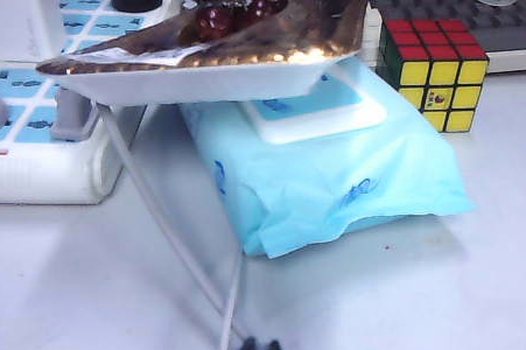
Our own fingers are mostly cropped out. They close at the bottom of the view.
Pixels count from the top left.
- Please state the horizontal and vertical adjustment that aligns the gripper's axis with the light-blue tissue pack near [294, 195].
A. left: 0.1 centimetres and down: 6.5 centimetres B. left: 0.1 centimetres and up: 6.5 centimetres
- A. left: 0.1 centimetres and down: 6.5 centimetres
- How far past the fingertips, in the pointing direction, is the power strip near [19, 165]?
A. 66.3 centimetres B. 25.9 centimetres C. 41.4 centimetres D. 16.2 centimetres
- D. 16.2 centimetres
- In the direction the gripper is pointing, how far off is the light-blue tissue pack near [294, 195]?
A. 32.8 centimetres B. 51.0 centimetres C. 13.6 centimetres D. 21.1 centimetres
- C. 13.6 centimetres
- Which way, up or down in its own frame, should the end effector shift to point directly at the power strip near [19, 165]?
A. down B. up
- A. down
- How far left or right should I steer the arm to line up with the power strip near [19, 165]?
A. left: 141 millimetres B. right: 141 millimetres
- A. left: 141 millimetres
